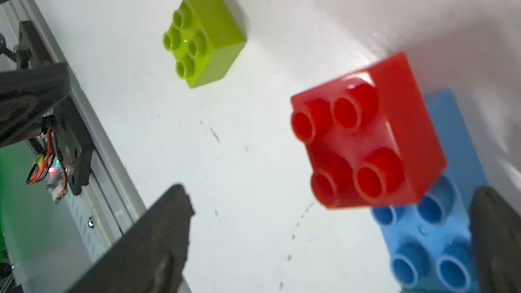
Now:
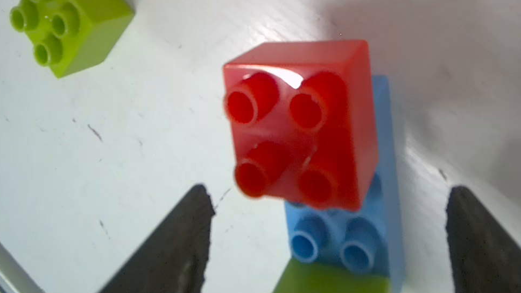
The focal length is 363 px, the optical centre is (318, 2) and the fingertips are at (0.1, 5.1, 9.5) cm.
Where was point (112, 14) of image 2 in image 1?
[229, 41]
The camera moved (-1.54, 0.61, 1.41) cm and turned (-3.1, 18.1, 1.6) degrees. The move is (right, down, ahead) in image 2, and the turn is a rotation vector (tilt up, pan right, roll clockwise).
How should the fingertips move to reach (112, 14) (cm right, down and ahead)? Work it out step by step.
Match in image 1: (229, 41)
Lens distortion: small
Corrected for the turn = (229, 41) rotated by (3.1, -18.1, -1.6) degrees = (94, 30)
Shift in x = 94 - 112 = -18 px
Pixels from centre = 94 - 318 = -224 px
Depth = (focal length × move right - pixels from centre × move ahead) / shift = (363 × (-1.54) - (-224) × 1.41) / (-18) = (-559.02 - (-315.84)) / (-18) = -243.18 / (-18) = 13.5 cm
Right of the camera = (x - centre x) × depth / focal length = (112 - 318) × 13.5 / 363 = -7.7 cm
Down from the camera = (y - centre y) × depth / focal length = (14 - 2) × 13.5 / 363 = 0.4 cm
From the fingertips = (right, down, depth) - fingertips = (-7.7, 0.4, 13.5) - (0.1, 5.1, 9.5) = (-7.8, -4.7, 4.0) cm
Between the fingers? no
